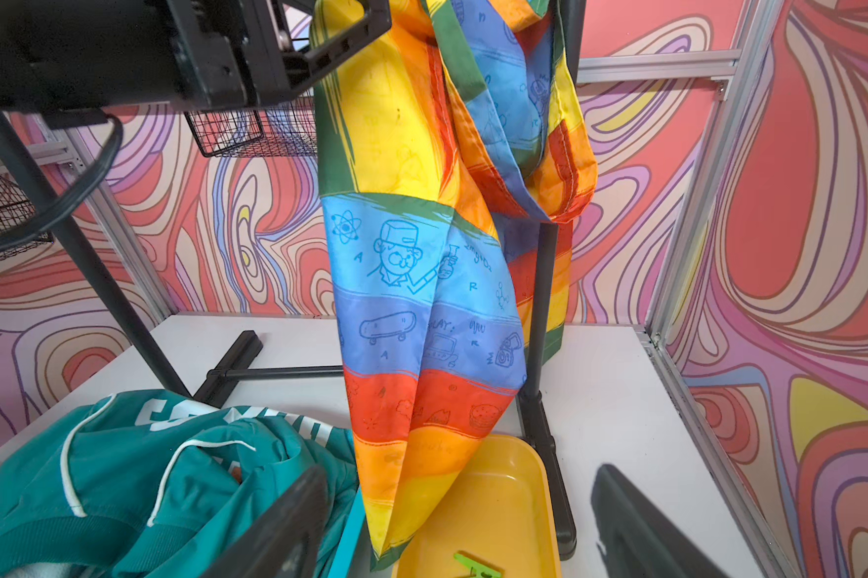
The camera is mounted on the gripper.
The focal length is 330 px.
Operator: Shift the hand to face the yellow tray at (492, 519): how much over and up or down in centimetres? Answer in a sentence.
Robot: That's 4.1cm to the right and 33.8cm down.
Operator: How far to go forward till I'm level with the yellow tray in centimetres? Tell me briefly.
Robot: Approximately 19.7cm.
